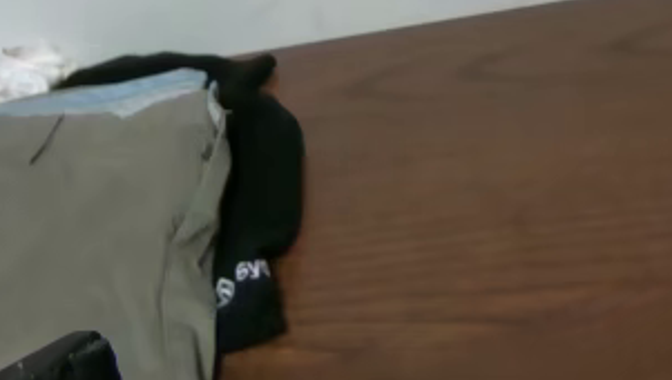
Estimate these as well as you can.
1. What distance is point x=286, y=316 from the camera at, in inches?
It's 14.2 inches away.
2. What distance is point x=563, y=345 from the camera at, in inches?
It's 12.1 inches away.
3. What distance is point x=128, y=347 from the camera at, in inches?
It's 12.7 inches away.
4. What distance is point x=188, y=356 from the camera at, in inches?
It's 12.5 inches away.
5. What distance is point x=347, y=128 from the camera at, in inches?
It's 19.4 inches away.
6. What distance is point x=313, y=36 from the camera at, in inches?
It's 24.5 inches away.
